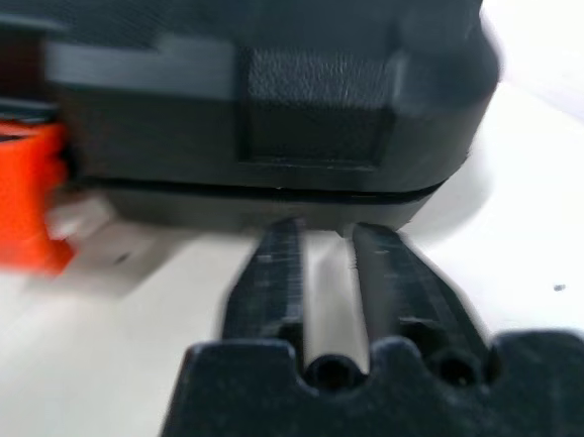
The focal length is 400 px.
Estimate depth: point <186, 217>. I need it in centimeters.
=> 12.5 centimeters.
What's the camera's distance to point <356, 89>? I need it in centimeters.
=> 8.7 centimeters.
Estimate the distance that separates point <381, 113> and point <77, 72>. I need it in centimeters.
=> 6.6 centimeters.
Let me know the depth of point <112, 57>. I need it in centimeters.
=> 8.6 centimeters.
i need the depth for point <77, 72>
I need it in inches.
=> 3.4 inches.
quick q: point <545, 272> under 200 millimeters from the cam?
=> Yes.
